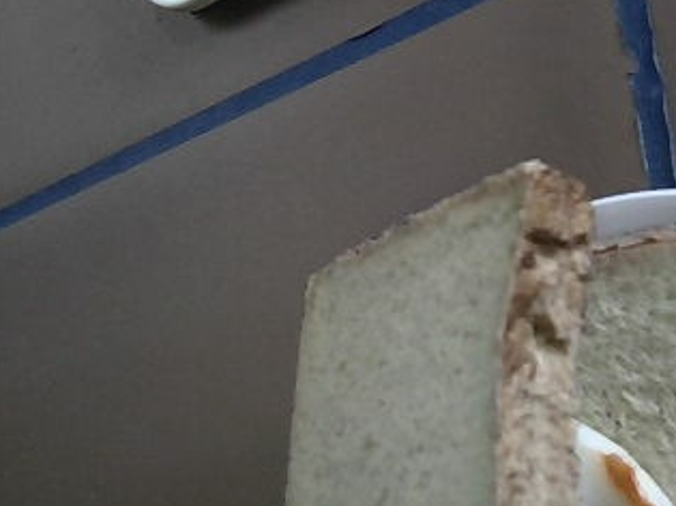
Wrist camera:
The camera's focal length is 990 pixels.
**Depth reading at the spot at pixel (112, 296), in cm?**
43.3 cm

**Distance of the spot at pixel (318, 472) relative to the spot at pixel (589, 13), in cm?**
18.8 cm

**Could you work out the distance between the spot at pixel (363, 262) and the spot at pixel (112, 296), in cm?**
28.5 cm

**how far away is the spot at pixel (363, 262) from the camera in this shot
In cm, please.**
16.7 cm

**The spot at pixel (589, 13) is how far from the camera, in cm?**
29.6 cm

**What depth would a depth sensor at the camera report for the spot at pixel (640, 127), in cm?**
27.7 cm

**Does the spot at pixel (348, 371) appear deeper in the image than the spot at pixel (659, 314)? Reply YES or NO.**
NO

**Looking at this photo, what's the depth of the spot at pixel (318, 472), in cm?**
16.4 cm

